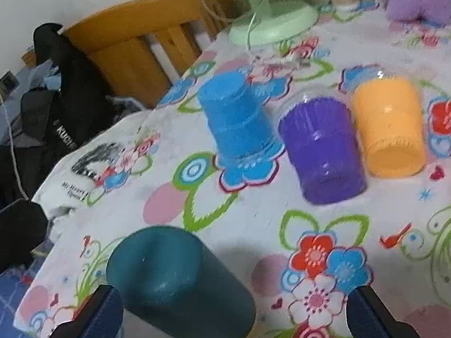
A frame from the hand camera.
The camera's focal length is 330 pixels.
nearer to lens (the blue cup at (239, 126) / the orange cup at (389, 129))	orange cup
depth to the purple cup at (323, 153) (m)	0.25
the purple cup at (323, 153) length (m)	0.09
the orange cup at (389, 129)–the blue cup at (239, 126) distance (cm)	15
